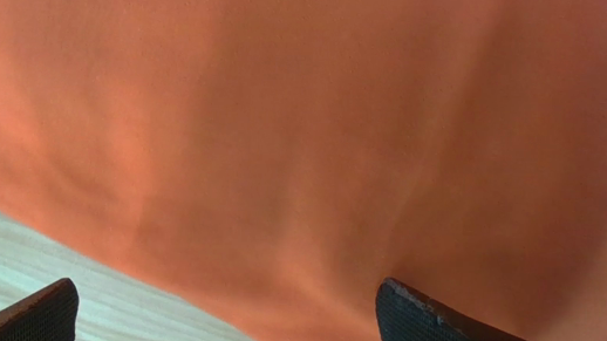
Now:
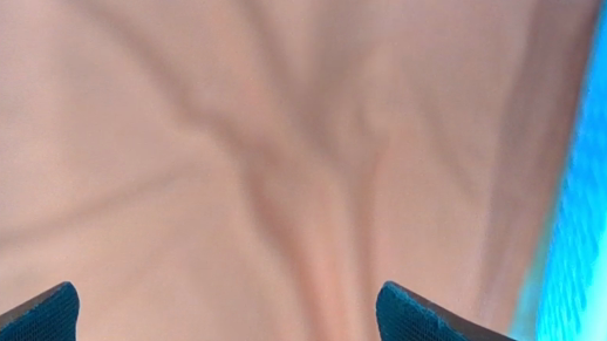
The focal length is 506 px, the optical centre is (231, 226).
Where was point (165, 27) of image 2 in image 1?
out of view
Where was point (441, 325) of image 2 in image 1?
on the gripper
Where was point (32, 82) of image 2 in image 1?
out of view
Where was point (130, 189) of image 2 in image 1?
out of view
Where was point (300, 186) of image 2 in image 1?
out of view
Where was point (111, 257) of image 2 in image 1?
out of view
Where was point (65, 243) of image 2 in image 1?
out of view
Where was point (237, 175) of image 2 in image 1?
out of view
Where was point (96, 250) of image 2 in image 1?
out of view
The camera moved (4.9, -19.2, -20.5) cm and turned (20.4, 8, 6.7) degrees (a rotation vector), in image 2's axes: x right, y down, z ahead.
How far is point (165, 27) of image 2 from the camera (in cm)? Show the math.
Same point in image 1: out of view, so can't triangulate
Estimated depth ≈ 27.1 cm
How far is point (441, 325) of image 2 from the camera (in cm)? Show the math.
Same point in image 1: it moves with the camera, so can't triangulate
Estimated depth ≈ 10.5 cm
